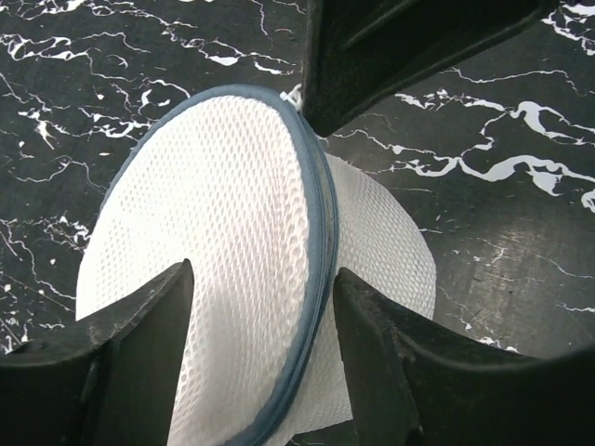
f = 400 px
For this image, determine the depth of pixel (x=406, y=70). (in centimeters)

Pixel (x=406, y=70) sits about 13.2 centimeters away.

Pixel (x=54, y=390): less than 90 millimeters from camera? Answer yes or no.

yes

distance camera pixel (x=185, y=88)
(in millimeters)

The depth is 342 millimeters.

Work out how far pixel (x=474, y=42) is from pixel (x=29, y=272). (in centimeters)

Looks like 36.1 centimeters.

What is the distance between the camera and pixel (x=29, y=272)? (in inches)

About 12.8 inches.

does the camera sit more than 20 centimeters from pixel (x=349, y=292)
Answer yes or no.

no

